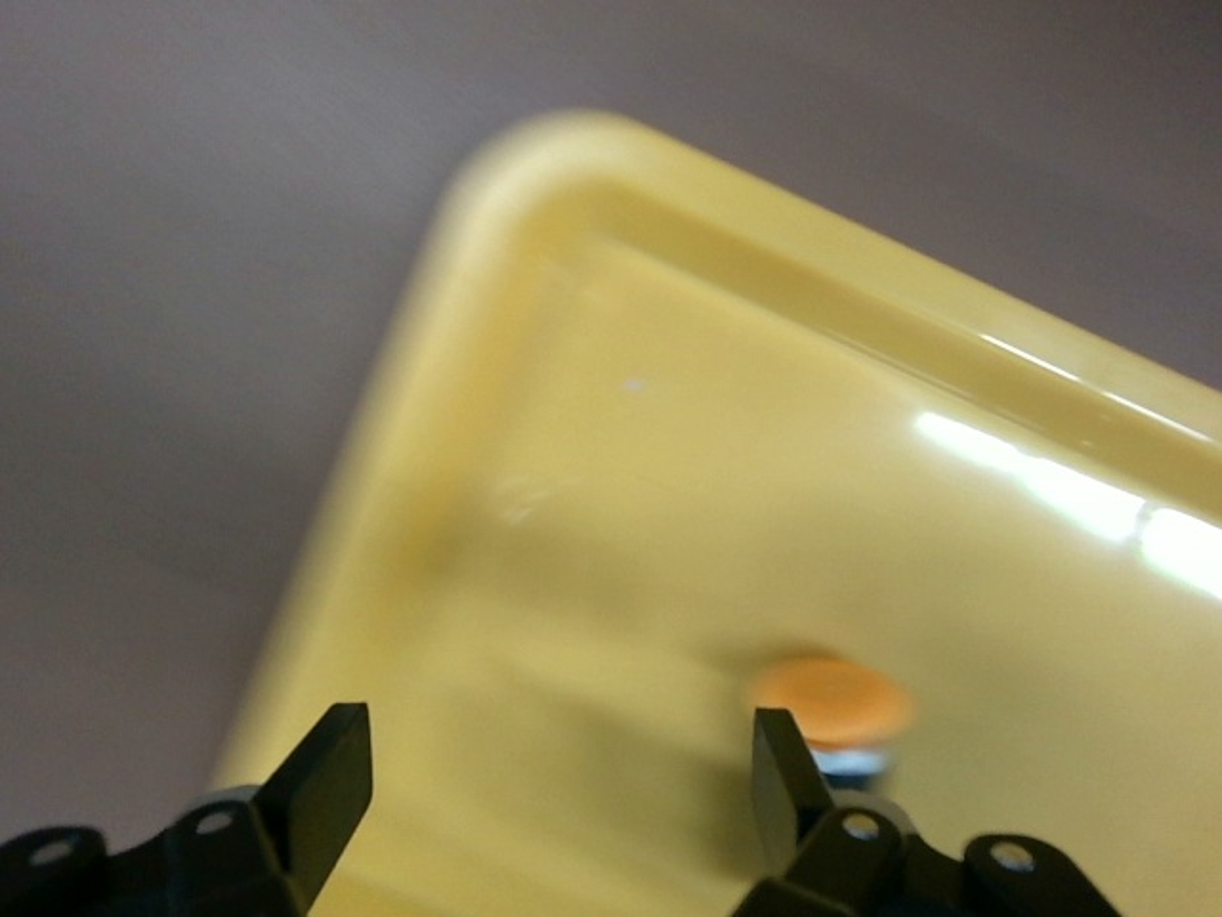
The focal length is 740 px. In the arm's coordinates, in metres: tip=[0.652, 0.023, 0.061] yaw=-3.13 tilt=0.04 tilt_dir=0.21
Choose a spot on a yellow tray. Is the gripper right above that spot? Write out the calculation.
Yellow tray: at (690, 434)
Going straight down, the gripper lands at: (585, 636)
Offset right in the image ≈ 0.031 m
Offset up in the image ≈ 0.060 m
Image right, in the arm's axes = (cos(yaw), sin(yaw)) = (cos(-3.13), sin(-3.13)) = (-1.000, -0.012)
Image up, in the arm's axes = (-sin(yaw), cos(yaw)) = (0.012, -1.000)
Move = offset right * image right + offset up * image up = 0.031 * (-1.000, -0.012) + 0.060 * (0.012, -1.000) = (-0.030, -0.060) m
New position = tip + move = (0.652, 0.023) + (-0.030, -0.060) = (0.622, -0.037) m
Distance to move = sqrt((-0.030)^2 + (-0.060)^2) = 0.067 m
Lined up (within 0.02 m)? 0.067 >= 0.02, so no
